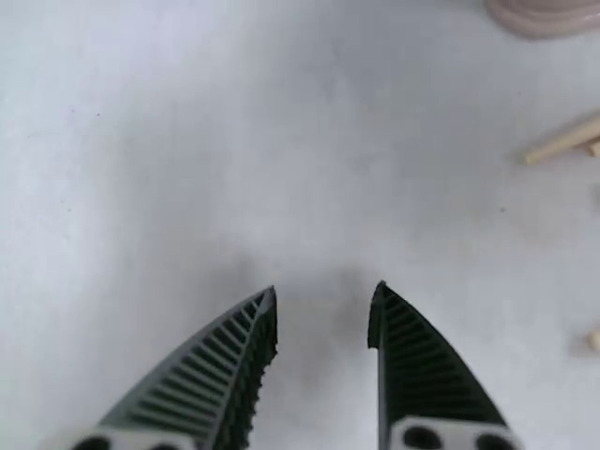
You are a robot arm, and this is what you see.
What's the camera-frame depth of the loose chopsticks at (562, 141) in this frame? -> 13.4 centimeters
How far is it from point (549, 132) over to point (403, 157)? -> 4.6 centimeters
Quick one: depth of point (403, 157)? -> 14.9 centimeters
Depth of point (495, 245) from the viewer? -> 13.9 centimeters
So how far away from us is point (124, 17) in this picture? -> 18.1 centimeters
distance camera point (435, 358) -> 8.4 centimeters
